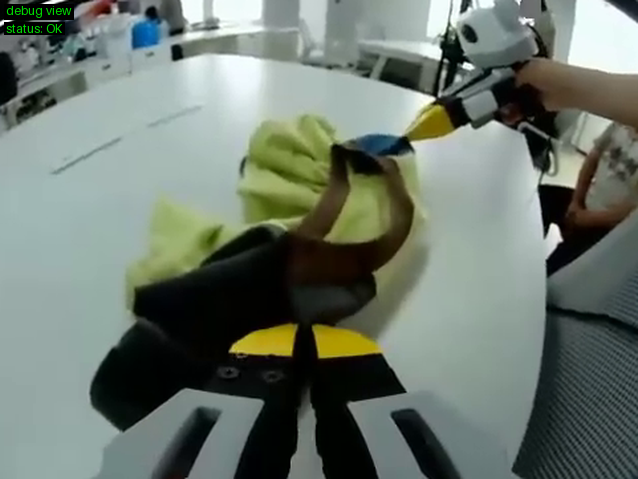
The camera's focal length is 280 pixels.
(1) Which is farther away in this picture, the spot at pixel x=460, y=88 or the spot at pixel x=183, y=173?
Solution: the spot at pixel x=183, y=173
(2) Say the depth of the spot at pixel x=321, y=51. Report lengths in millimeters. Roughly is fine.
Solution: 3034 millimeters
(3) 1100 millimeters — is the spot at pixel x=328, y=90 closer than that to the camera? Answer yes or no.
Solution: yes
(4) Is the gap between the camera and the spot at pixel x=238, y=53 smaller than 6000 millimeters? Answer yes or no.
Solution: yes
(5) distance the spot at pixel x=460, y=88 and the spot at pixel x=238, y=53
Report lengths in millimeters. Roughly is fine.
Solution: 3007 millimeters
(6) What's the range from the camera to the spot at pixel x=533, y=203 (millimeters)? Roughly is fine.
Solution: 291 millimeters
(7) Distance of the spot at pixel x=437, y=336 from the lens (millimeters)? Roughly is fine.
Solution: 172 millimeters
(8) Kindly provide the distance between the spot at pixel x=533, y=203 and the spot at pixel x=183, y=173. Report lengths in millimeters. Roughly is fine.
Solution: 437 millimeters
